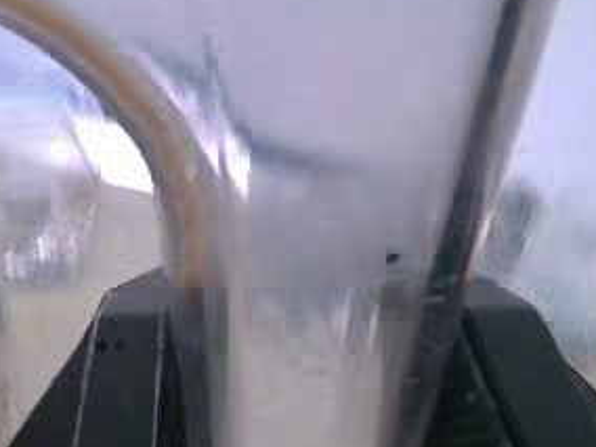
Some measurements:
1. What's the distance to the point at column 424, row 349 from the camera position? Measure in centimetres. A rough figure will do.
~7 cm.
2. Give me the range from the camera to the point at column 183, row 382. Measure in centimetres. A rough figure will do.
~7 cm.
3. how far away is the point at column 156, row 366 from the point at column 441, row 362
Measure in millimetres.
~25 mm.
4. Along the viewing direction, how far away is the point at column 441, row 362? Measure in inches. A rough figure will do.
~3 in.
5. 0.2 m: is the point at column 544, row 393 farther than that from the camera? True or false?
False.
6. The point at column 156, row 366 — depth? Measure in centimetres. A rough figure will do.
~7 cm.
